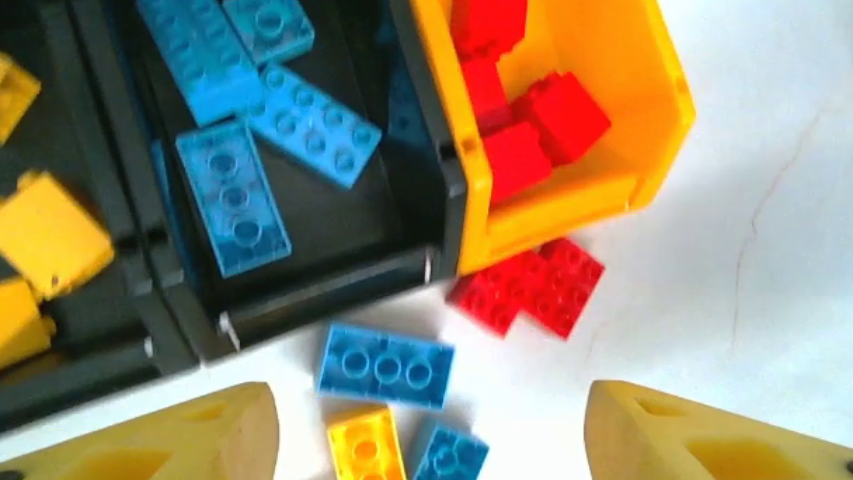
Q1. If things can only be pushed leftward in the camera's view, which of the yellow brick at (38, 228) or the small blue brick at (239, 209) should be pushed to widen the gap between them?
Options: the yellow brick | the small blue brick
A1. the yellow brick

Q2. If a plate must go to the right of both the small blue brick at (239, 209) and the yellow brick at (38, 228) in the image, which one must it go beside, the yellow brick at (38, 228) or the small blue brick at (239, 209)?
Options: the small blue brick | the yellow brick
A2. the small blue brick

